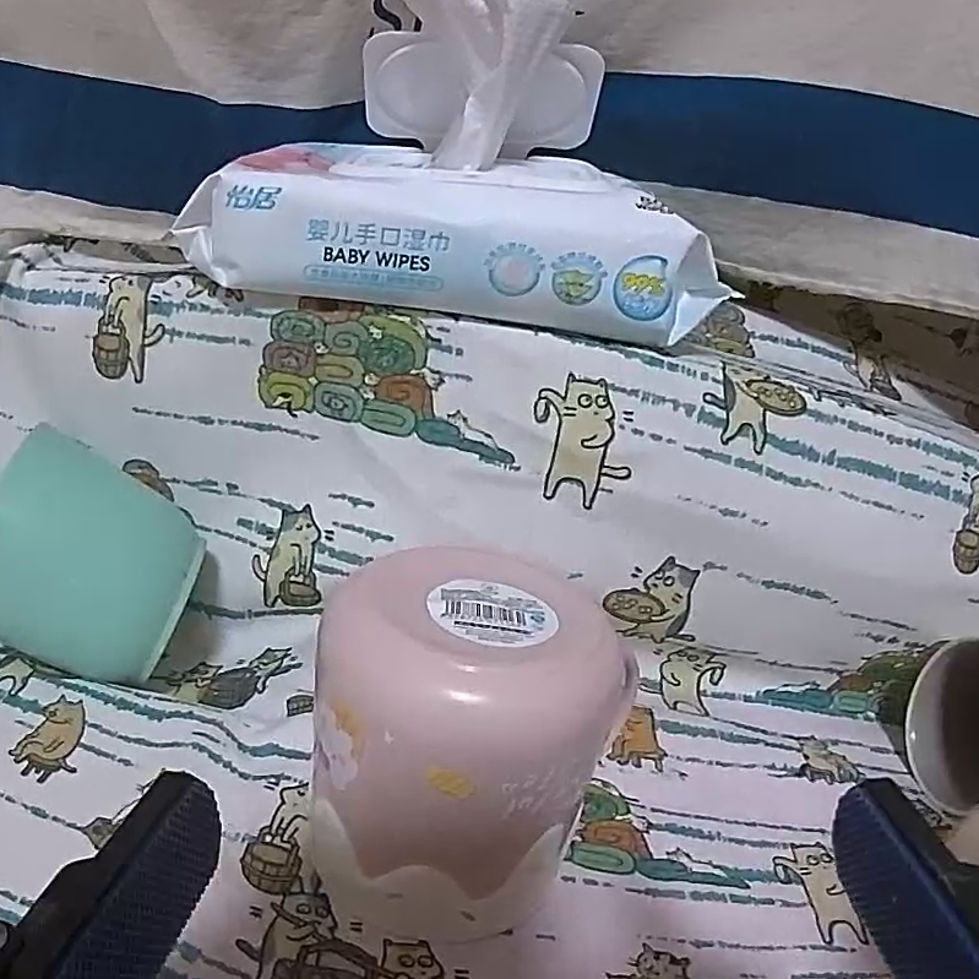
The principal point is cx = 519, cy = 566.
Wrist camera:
- What is the 3D position of the pink mug relative to the camera, given as x, y, z in cm with axes x right, y down, z forward?
= (-1.1, 2.7, 17.2)
- What translation vector, in cm, points from the camera to the mint cup? Axes: x right, y down, z forward.
= (-16.5, 0.1, 24.7)
- Locate the wipes pack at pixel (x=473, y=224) in 3D relative to the camera. Output x, y, z in cm, where the axes are x right, y down, z forward.
= (-1.7, -12.4, 25.6)
